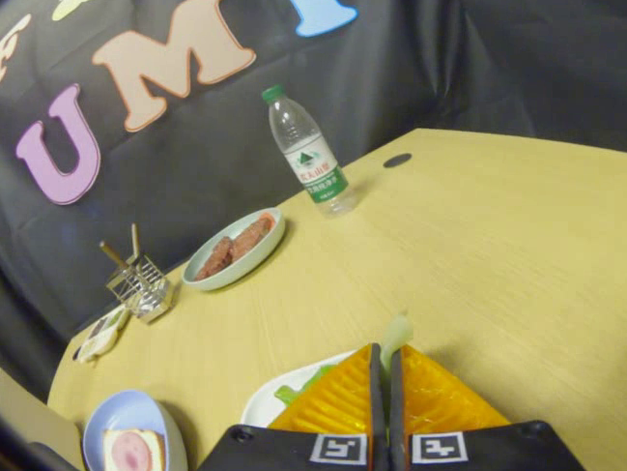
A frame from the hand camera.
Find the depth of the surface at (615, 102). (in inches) 16.2
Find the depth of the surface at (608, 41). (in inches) 12.7
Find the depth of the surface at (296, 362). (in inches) 10.0
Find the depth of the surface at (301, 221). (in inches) 20.9
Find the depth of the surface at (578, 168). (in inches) 10.4
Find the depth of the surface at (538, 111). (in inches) 26.1
